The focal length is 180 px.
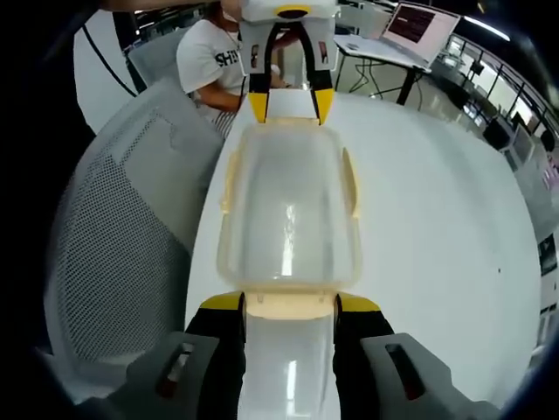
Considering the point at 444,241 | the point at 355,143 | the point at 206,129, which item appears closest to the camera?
the point at 444,241

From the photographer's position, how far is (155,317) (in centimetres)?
16.7

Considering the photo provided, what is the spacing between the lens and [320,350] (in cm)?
16.8

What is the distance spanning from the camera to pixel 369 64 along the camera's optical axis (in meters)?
0.57

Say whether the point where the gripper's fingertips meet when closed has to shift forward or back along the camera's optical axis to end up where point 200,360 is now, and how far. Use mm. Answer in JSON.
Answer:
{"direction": "back", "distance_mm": 83}

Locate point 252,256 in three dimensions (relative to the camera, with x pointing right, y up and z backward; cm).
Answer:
(-3.5, -4.5, -18.4)

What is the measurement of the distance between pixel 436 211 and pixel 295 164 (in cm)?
26.2

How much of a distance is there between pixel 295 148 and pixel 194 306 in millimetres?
240

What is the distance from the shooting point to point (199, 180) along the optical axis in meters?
0.28

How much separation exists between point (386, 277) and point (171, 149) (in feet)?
1.16

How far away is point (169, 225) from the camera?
0.23m

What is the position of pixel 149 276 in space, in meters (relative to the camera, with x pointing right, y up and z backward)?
(-0.179, -0.084, -0.183)

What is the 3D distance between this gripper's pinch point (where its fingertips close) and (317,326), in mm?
97

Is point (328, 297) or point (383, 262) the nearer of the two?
point (328, 297)

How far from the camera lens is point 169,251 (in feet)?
0.73

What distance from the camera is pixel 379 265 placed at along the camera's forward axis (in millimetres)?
214

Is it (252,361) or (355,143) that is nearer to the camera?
(252,361)

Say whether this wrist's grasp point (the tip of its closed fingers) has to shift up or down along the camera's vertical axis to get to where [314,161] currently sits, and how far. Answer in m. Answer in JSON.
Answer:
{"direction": "up", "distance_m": 0.118}

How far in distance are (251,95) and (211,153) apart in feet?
0.58

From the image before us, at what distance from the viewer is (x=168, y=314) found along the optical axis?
0.19 metres

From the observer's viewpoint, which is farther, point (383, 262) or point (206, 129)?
point (206, 129)

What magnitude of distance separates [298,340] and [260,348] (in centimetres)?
4.5

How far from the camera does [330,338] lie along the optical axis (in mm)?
175

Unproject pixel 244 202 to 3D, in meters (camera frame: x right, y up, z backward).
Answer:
(-0.048, 0.011, -0.209)

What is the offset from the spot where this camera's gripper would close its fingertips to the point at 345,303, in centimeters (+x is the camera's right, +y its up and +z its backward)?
(2.2, 0.4, 3.6)

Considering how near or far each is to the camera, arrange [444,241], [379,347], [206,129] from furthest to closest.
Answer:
[206,129] > [444,241] > [379,347]

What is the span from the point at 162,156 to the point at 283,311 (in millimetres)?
253
